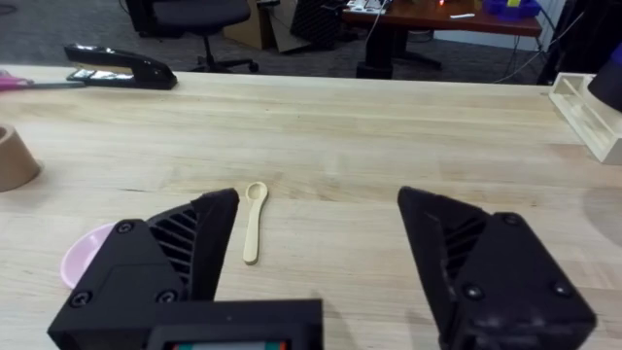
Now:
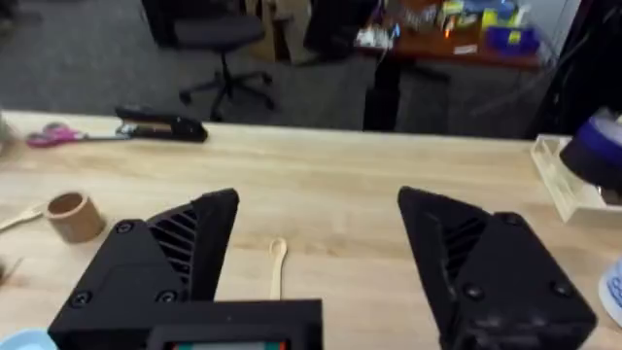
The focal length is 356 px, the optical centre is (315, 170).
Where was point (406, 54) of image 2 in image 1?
[399, 22]
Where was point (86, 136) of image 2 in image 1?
[29, 83]
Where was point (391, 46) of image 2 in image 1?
[383, 11]
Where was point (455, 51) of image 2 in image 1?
[451, 17]
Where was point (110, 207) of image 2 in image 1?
[53, 153]
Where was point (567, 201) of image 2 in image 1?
[600, 139]
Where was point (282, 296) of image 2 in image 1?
[260, 247]
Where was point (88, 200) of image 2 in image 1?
[15, 136]
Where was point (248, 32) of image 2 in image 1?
[232, 12]
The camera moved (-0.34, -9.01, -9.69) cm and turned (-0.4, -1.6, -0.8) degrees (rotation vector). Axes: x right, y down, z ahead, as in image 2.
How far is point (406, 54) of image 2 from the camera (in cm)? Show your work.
Same point in image 1: (399, 22)
Lens distortion: small
Corrected for the turn = (399, 22) rotated by (0.4, 1.6, 0.8) degrees = (412, 19)
Disparity in y = 19 - 54 = -35 px
Pixels from centre = 19 - 170 = -151 px
Depth = (focal length * move down - pixels from centre * move ahead) / disparity = (356 * (-9.01) - (-151) * (-9.69)) / (-35) = (-3207.56 - 1463.19) / (-35) = -4670.75 / (-35) = 133.4 cm
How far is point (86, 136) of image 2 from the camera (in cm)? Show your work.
Same point in image 1: (29, 83)
Lens distortion: small
Corrected for the turn = (29, 83) rotated by (0.4, 1.6, 0.8) degrees = (46, 78)
Disparity in y = 78 - 136 = -58 px
Pixels from centre = 78 - 170 = -92 px
Depth = (focal length * move down - pixels from centre * move ahead) / disparity = (356 * (-9.01) - (-92) * (-9.69)) / (-58) = (-3207.56 - 891.48) / (-58) = -4099.04 / (-58) = 70.7 cm
